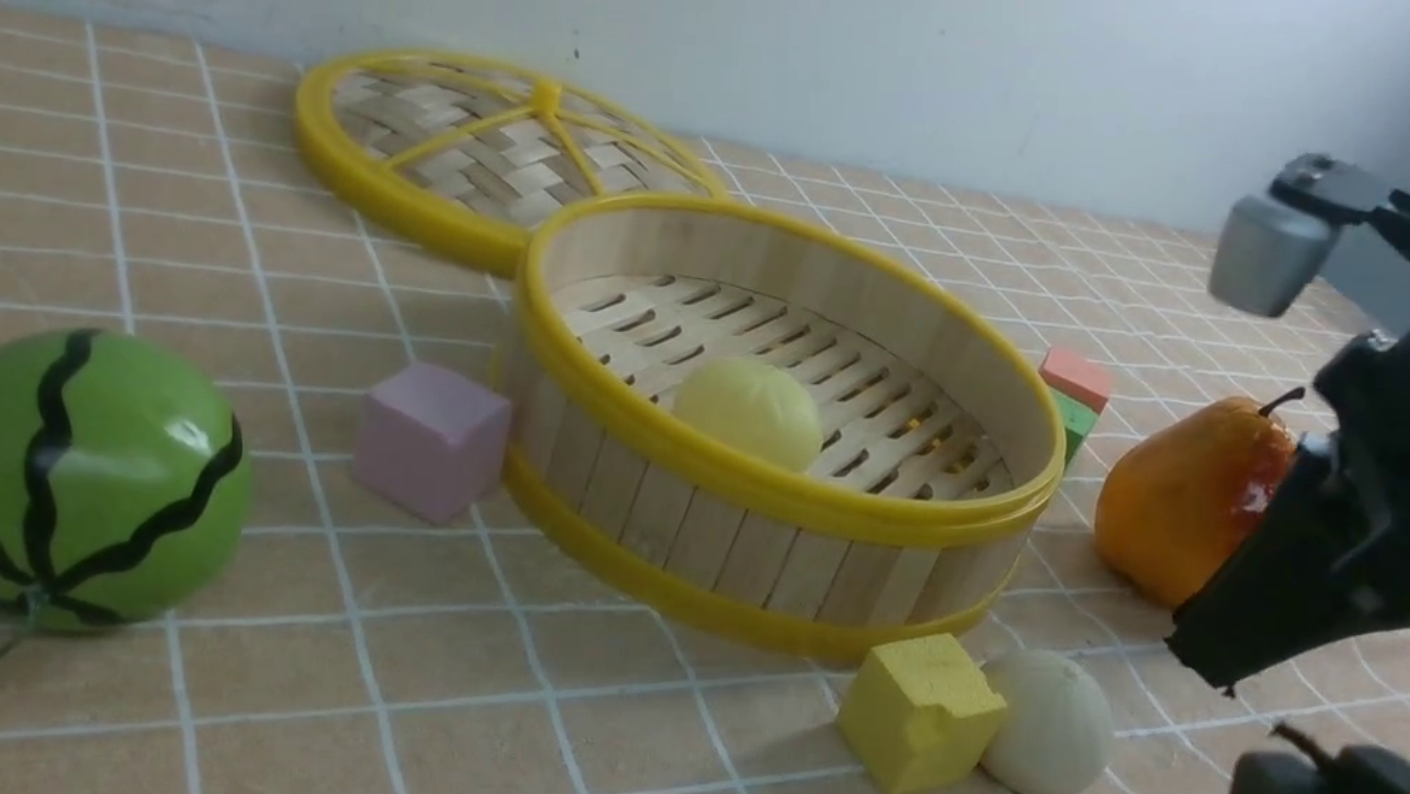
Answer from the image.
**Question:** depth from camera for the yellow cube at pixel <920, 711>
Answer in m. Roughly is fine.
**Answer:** The yellow cube at pixel <920, 711> is at a depth of 0.39 m.

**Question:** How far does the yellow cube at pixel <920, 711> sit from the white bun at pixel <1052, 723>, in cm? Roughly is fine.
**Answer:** As the crow flies, the white bun at pixel <1052, 723> to the yellow cube at pixel <920, 711> is 4 cm.

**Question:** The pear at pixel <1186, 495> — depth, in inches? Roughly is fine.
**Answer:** The distance from the camera to the pear at pixel <1186, 495> is 21 in.

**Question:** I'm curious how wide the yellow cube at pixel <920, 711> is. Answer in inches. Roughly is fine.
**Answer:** To grasp the yellow cube at pixel <920, 711>, the gripper must open about 2 in.

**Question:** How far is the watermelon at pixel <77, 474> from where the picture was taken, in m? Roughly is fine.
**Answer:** From the viewpoint of this photo, the watermelon at pixel <77, 474> is 0.30 m away.

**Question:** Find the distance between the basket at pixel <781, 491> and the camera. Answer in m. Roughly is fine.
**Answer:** In this image, the depth of the basket at pixel <781, 491> is roughly 0.40 m.

